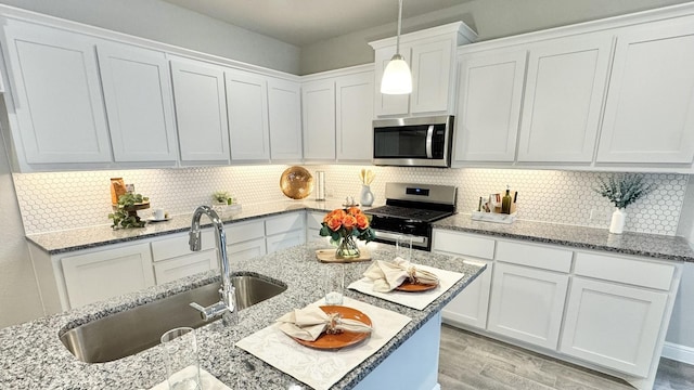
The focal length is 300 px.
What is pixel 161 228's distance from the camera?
2.40 metres

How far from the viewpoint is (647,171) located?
1.96 meters

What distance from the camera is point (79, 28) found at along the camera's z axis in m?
2.02

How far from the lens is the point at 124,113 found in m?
2.27

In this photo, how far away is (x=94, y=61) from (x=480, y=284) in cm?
331

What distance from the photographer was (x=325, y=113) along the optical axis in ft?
11.2

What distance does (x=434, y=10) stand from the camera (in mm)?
2836

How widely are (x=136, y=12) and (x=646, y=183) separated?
4256 millimetres

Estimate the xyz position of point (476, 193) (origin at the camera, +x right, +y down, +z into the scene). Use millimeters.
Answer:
(1237, -16, 2850)

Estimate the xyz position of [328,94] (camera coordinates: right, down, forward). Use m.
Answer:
(-0.21, -1.13, 3.36)

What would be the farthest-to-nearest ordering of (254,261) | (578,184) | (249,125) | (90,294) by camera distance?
(249,125) → (578,184) → (90,294) → (254,261)

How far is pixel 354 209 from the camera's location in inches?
59.8

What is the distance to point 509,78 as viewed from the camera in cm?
234

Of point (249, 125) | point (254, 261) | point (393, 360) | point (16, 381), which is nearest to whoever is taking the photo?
point (16, 381)

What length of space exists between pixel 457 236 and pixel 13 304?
11.2ft

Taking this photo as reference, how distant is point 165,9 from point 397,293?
3.13 metres

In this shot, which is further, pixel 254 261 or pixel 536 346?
pixel 536 346

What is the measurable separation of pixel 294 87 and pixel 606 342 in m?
3.59

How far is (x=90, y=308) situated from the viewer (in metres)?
1.15

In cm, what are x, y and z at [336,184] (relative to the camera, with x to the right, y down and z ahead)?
(-13, -13, 380)

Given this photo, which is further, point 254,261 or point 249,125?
point 249,125

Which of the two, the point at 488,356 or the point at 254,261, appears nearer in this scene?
the point at 254,261

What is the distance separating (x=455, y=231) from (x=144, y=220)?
261cm
